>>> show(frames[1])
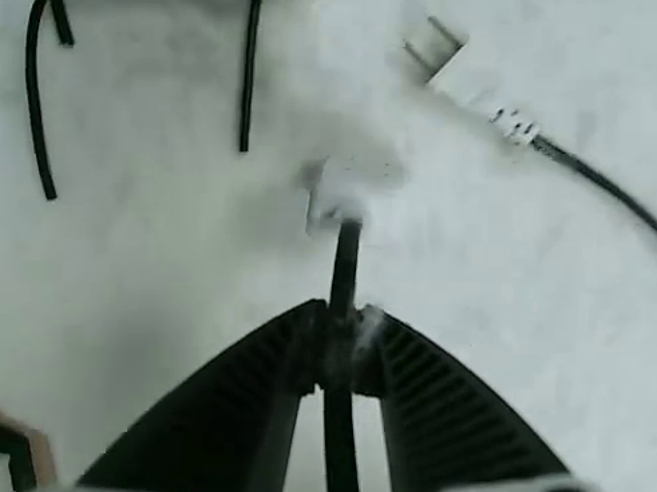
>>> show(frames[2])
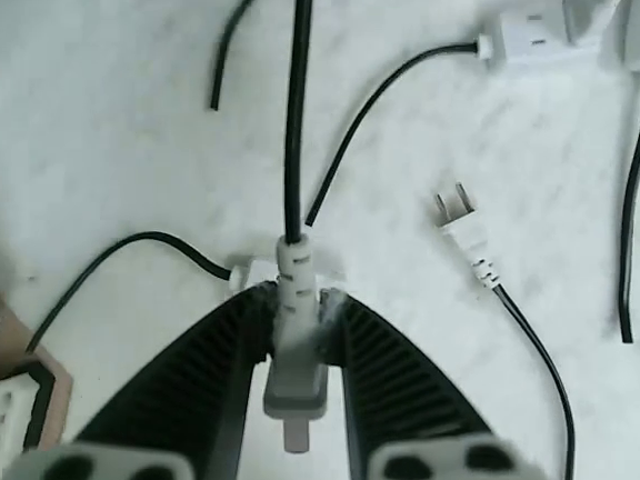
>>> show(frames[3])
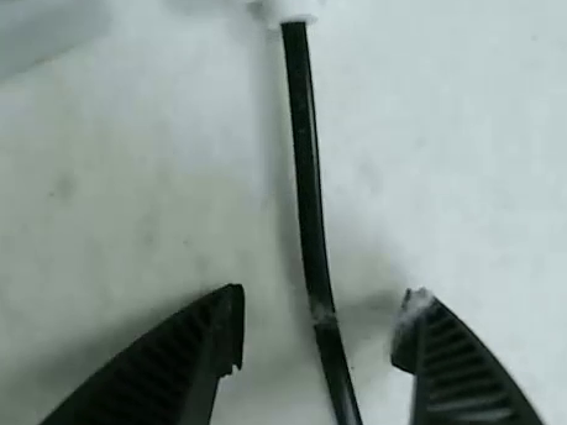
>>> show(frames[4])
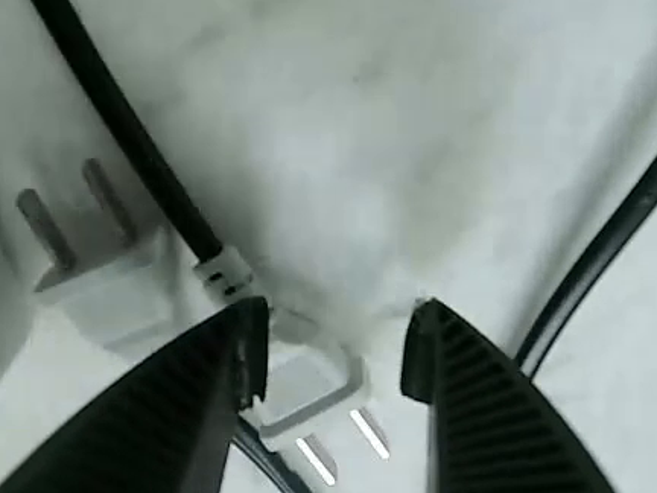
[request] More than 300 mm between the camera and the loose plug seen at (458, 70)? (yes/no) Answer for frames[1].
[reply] No
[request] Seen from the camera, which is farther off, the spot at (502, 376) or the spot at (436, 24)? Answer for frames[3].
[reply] My answer is the spot at (436, 24).
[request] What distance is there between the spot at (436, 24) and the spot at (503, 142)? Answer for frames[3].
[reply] Roughly 33 mm.
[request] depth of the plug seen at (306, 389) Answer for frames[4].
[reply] It's 128 mm away.
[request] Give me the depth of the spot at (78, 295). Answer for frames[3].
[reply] 120 mm or so.
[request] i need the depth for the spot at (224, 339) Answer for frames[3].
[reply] The depth is 115 mm.
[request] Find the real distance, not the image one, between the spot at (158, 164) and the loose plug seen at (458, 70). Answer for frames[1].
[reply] 113 mm or so.
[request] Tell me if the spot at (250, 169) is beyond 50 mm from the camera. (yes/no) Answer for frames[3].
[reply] Yes
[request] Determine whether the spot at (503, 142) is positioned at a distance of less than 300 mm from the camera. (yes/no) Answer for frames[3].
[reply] Yes
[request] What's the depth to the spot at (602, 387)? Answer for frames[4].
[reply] Somewhere near 144 mm.
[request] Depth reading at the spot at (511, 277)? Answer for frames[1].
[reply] Depth: 213 mm.
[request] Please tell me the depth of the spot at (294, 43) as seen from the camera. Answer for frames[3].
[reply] Its depth is about 123 mm.
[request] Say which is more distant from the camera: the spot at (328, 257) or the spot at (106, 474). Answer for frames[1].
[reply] Probably the spot at (328, 257).
